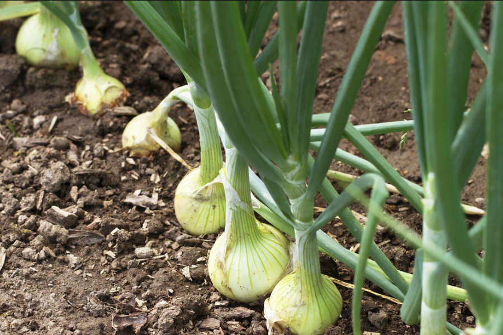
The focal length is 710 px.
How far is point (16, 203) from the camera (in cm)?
77.2
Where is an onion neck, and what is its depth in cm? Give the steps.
Location: (207, 134)
Opposite edges: (189, 77), (212, 180)
Size in the image = √((212 - 189)² + (180 - 77)²) = 106 px
Real size ≈ 10.5 cm
Distance from the camera = focal length · real size / size in the image = 710 · 10.5 / 106 = 70.3 cm
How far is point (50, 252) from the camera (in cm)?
72.0
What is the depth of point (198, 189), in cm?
72.0
